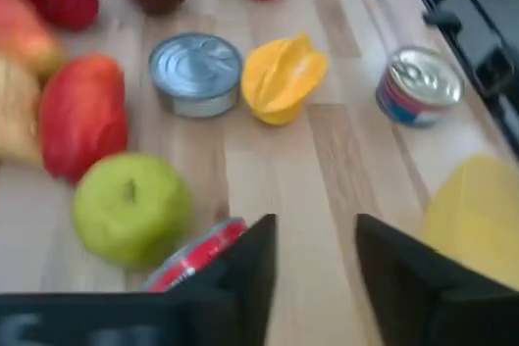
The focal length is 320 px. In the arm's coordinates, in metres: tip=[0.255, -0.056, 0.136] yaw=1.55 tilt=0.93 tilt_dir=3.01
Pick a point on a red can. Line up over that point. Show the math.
Red can: pixel (196, 250)
Spot straight below the gripper: (277, 308)
Offset right in the image ≈ -0.050 m
Offset up in the image ≈ 0.010 m
Image right, in the arm's axes = (cos(yaw), sin(yaw)) = (cos(1.55), sin(1.55)) = (0.021, 1.000)
Image up, in the arm's axes = (-sin(yaw), cos(yaw)) = (-1.000, 0.021)
Move = offset right · image right + offset up · image up = -0.050 · (0.021, 1.000) + 0.010 · (-1.000, 0.021) = (-0.011, -0.050) m
New position = tip + move = (0.255, -0.056) + (-0.011, -0.050) = (0.244, -0.106) m
Length of the move = √((-0.011)² + (-0.050)²) = 0.051 m
Lined up to begin with (within 0.02 m)? 0.051 ≥ 0.02, so no
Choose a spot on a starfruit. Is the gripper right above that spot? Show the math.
Starfruit: pixel (282, 76)
Spot straight below the gripper: (277, 308)
Offset right in the image ≈ -0.007 m
Offset up in the image ≈ 0.186 m
Image right, in the arm's axes = (cos(yaw), sin(yaw)) = (cos(1.55), sin(1.55)) = (0.021, 1.000)
Image up, in the arm's axes = (-sin(yaw), cos(yaw)) = (-1.000, 0.021)
Move = offset right · image right + offset up · image up = -0.007 · (0.021, 1.000) + 0.186 · (-1.000, 0.021) = (-0.186, -0.003) m
New position = tip + move = (0.255, -0.056) + (-0.186, -0.003) = (0.069, -0.059) m
Length of the move = √((-0.186)² + (-0.003)²) = 0.186 m
Lined up (within 0.02 m)? 0.186 ≥ 0.02, so no
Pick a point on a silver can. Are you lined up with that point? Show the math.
Silver can: pixel (196, 73)
Spot straight below the gripper: (277, 308)
Offset right in the image ≈ -0.084 m
Offset up in the image ≈ 0.192 m
Image right, in the arm's axes = (cos(yaw), sin(yaw)) = (cos(1.55), sin(1.55)) = (0.021, 1.000)
Image up, in the arm's axes = (-sin(yaw), cos(yaw)) = (-1.000, 0.021)
Move = offset right · image right + offset up · image up = -0.084 · (0.021, 1.000) + 0.192 · (-1.000, 0.021) = (-0.194, -0.080) m
New position = tip + move = (0.255, -0.056) + (-0.194, -0.080) = (0.061, -0.136) m
Length of the move = √((-0.194)² + (-0.080)²) = 0.210 m
Lined up (within 0.02 m)? 0.210 ≥ 0.02, so no
